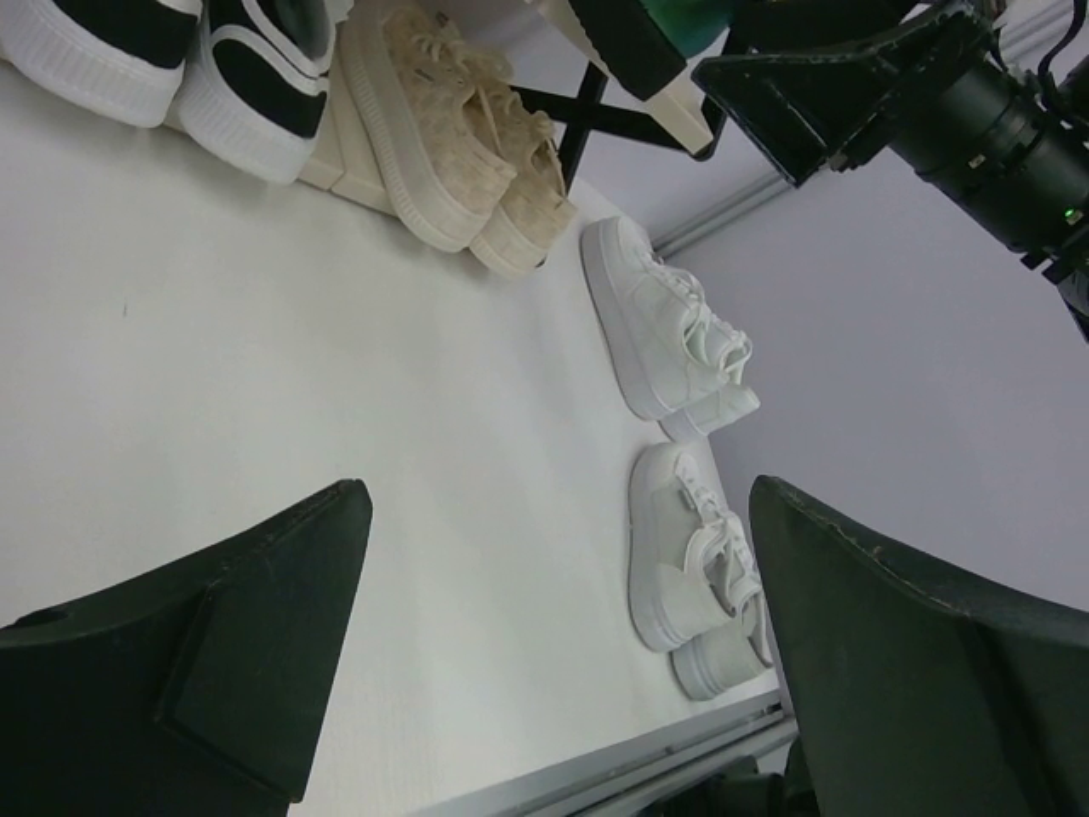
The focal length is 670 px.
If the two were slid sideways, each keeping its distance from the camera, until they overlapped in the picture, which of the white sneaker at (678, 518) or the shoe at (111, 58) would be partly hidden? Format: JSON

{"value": "the white sneaker"}

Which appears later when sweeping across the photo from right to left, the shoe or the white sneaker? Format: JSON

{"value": "the shoe"}

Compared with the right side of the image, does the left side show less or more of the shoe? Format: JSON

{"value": "more"}

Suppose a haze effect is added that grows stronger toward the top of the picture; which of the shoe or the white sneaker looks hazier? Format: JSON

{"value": "the shoe"}

